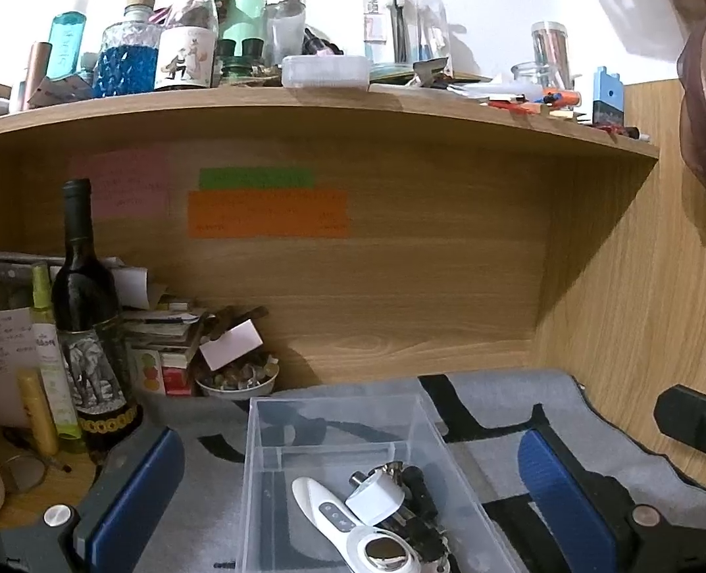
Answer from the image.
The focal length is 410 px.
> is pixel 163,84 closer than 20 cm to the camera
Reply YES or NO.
NO
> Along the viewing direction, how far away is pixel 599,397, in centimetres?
Somewhere near 45.9 cm.
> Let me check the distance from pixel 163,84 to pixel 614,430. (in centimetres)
roughly 61.5 cm
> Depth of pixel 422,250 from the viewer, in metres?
The camera is 0.560 m from pixel 422,250.
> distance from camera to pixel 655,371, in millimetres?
Somewhere near 366 mm.
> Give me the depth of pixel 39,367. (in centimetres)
It's 33.4 cm away.
